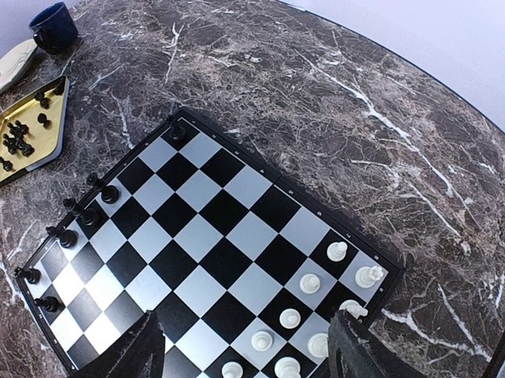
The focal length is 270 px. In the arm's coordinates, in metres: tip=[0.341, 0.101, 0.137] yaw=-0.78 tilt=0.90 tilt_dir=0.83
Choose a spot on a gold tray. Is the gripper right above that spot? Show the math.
Gold tray: pixel (46, 139)
Going straight down, the gripper lands at: (254, 319)
Offset right in the image ≈ -0.297 m
Offset up in the image ≈ 0.209 m
Image right, in the arm's axes = (cos(yaw), sin(yaw)) = (cos(-0.78), sin(-0.78)) = (0.711, -0.703)
Image up, in the arm's axes = (-sin(yaw), cos(yaw)) = (0.703, 0.711)
Move = offset right × image right + offset up × image up = -0.297 × (0.711, -0.703) + 0.209 × (0.703, 0.711) = (-0.064, 0.357) m
Target = tip + move = (0.341, 0.101) + (-0.064, 0.357) = (0.277, 0.458) m
Length of the move = √((-0.064)² + 0.357²) = 0.363 m
Lined up (within 0.02 m)? 0.363 ≥ 0.02, so no
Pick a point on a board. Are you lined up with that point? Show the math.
Board: pixel (209, 239)
Going straight down, the gripper lands at: (254, 319)
Offset right in the image ≈ -0.037 m
Offset up in the image ≈ 0.066 m
Image right, in the arm's axes = (cos(yaw), sin(yaw)) = (cos(-0.78), sin(-0.78)) = (0.711, -0.703)
Image up, in the arm's axes = (-sin(yaw), cos(yaw)) = (0.703, 0.711)
Move = offset right × image right + offset up × image up = -0.037 × (0.711, -0.703) + 0.066 × (0.703, 0.711) = (0.020, 0.073) m
Target = tip + move = (0.341, 0.101) + (0.020, 0.073) = (0.361, 0.174) m
Length of the move = √(0.020² + 0.073²) = 0.076 m
Lined up (within 0.02 m)? 0.076 ≥ 0.02, so no
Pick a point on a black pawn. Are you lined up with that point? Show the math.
Black pawn: pixel (109, 192)
Going straight down, the gripper lands at: (254, 319)
Offset right in the image ≈ -0.139 m
Offset up in the image ≈ 0.109 m
Image right, in the arm's axes = (cos(yaw), sin(yaw)) = (cos(-0.78), sin(-0.78)) = (0.711, -0.703)
Image up, in the arm's axes = (-sin(yaw), cos(yaw)) = (0.703, 0.711)
Move = offset right × image right + offset up × image up = -0.139 × (0.711, -0.703) + 0.109 × (0.703, 0.711) = (-0.022, 0.175) m
Target = tip + move = (0.341, 0.101) + (-0.022, 0.175) = (0.319, 0.276) m
Length of the move = √((-0.022)² + 0.175²) = 0.176 m
Lined up (within 0.02 m)? 0.176 ≥ 0.02, so no
